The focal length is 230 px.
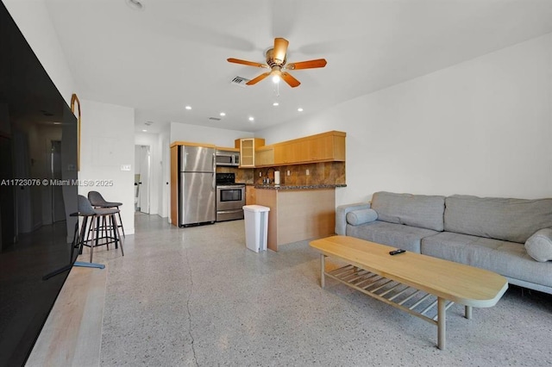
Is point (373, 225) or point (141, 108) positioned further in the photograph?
point (141, 108)

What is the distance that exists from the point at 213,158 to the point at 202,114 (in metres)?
1.09

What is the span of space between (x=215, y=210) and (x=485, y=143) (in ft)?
16.7

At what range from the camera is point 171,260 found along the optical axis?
3.04 metres

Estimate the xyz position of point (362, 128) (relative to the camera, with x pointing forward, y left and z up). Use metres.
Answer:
(4.07, -1.55, 0.98)

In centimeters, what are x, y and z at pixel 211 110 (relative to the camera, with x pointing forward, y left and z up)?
(474, 133, 151)

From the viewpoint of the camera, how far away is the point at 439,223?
281 cm

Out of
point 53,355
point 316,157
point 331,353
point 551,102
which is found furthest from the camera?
point 316,157

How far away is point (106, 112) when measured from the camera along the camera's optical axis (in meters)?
4.20

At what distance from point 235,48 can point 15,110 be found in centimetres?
227

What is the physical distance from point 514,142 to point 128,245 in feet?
18.0

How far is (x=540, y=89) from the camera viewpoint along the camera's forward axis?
241 centimetres

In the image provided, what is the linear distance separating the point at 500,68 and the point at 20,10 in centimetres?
433

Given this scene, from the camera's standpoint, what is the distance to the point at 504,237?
2.34 meters

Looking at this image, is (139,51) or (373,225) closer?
(139,51)

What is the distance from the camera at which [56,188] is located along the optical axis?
3.49ft

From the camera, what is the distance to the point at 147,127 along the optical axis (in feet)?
20.5

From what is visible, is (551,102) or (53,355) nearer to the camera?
(53,355)

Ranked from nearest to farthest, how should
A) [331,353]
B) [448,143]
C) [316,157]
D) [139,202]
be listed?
[331,353] → [448,143] → [316,157] → [139,202]

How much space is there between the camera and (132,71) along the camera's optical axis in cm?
300

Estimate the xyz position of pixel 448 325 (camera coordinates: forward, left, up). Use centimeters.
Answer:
(171, -129, -107)

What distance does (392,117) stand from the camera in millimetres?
3656

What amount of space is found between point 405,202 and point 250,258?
7.52ft
